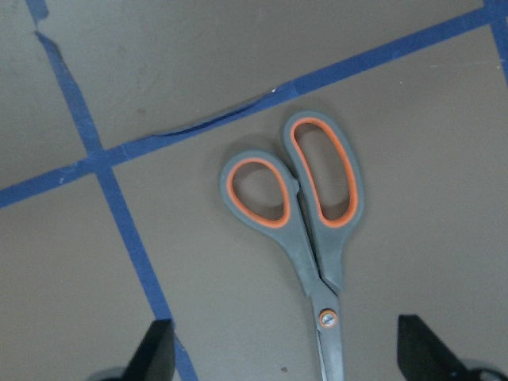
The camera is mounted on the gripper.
Along the hand's up/down axis, how far is the scissors at (318,245) from the gripper's pointing line? Roughly is fine. Reply in plain English.
Shift 2 centimeters up to line up.

Sideways adjustment for the scissors at (318,245)? Roughly is fine. Reply in plain English.
My estimate is 2 centimeters right.

Compute the distance along the gripper's forward axis from the finger tips to the scissors at (318,245). Roughly is fine. Reply in plain English.
5 centimeters along the approach axis.

